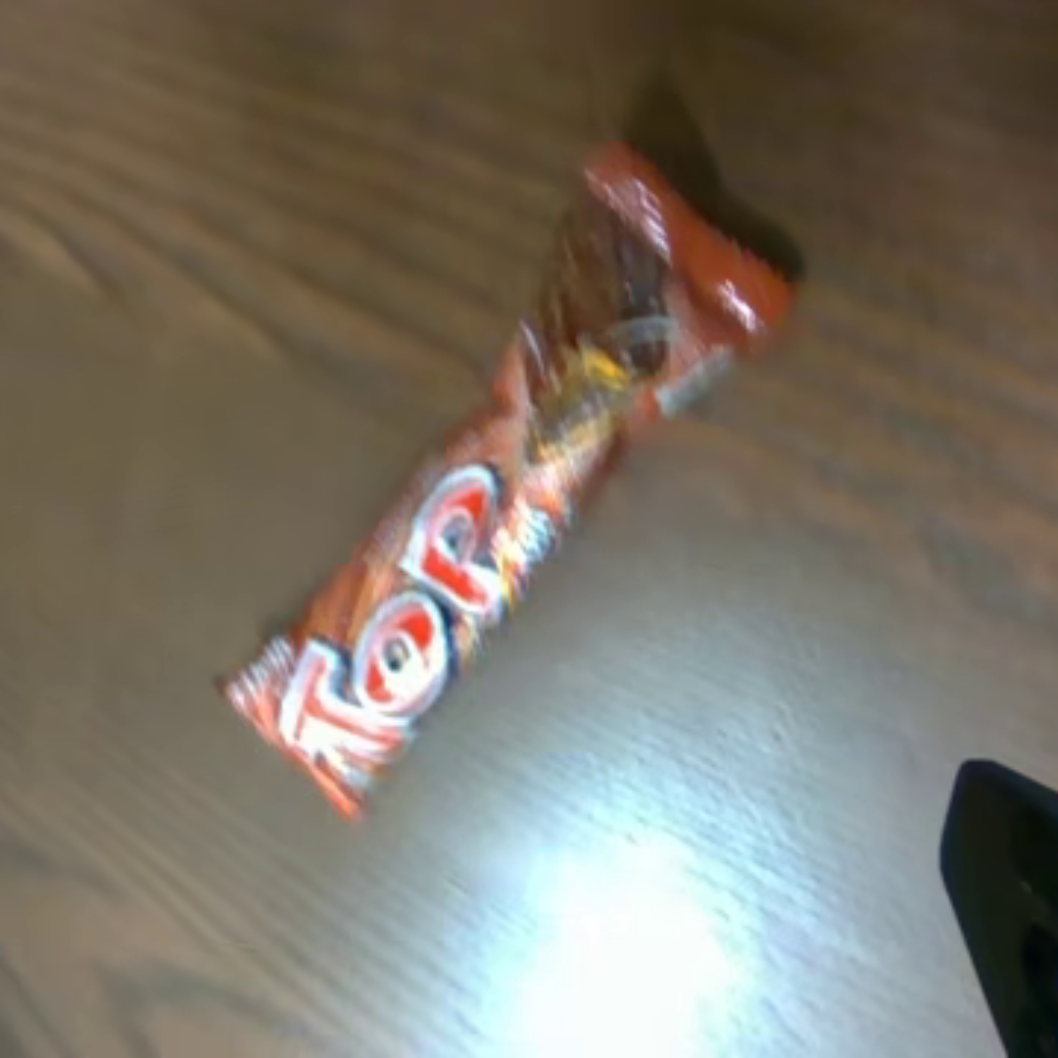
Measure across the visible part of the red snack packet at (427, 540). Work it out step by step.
True span ≈ 16.3 cm
Opposite edges: (260, 734), (702, 222)
Span in the image = √((702 − 260)² + (734 − 222)²) = 676 px
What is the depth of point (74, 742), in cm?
31.3
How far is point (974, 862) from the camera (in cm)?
8.7
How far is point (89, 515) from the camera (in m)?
0.303
